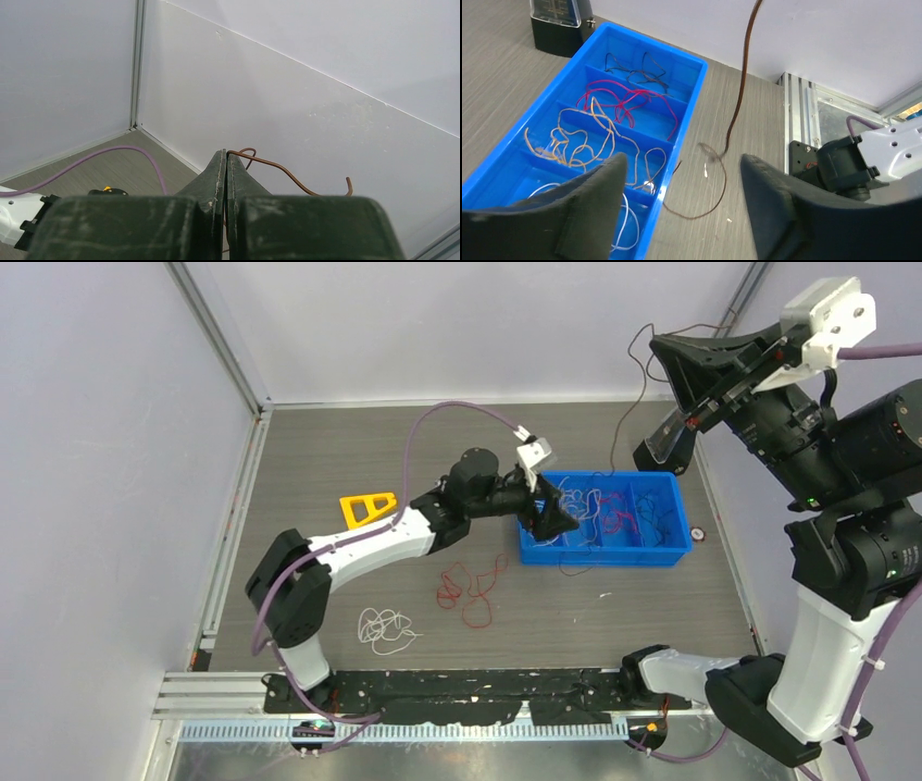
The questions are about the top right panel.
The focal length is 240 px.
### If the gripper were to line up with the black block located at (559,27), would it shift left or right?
left

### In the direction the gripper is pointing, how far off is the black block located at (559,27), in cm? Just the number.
32.0

